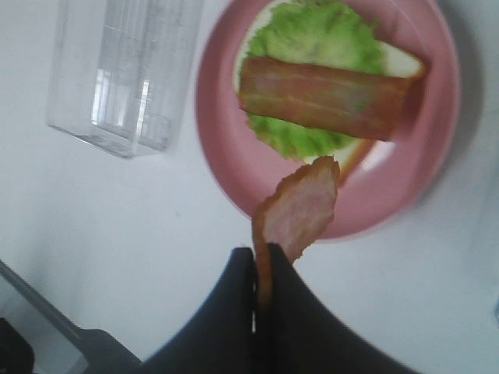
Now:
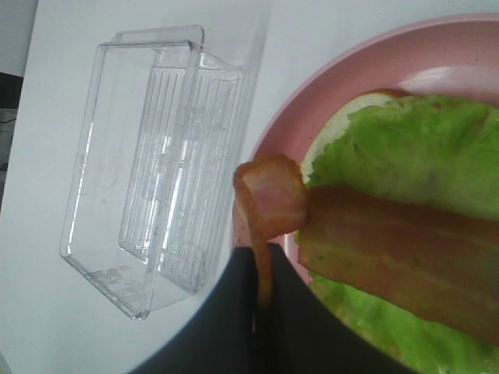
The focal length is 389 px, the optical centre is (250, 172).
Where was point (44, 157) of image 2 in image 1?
[5, 55]
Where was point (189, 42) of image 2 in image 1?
out of view
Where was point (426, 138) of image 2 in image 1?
[314, 24]
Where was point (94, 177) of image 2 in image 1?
[70, 65]
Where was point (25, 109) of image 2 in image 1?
out of view
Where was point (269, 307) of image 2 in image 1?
on the gripper
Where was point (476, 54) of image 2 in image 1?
out of view
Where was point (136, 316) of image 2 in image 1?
[124, 157]
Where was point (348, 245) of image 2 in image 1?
[269, 93]
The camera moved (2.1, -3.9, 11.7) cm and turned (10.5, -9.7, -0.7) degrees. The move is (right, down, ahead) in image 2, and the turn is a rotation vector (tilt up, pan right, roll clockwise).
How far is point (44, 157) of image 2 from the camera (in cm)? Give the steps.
In image 1: (5, 55)
Lens distortion: small
Corrected for the turn = (5, 55) rotated by (-10.5, 9.7, 0.7) degrees = (96, 134)
Parallax in x = 96 − 44 = 52 px
Pixels from centre = 96 − 250 = -154 px
Depth = (focal length × move right − pixels from centre × move ahead) ÷ parallax = (389 × 2.1 − (-154) × 11.7) ÷ 52 = (816.9 − (-1801.8)) ÷ 52 = 2618.7 ÷ 52 = 50.4 cm
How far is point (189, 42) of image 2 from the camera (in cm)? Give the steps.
In image 1: out of view, so can't triangulate
Depth ≈ 23.9 cm
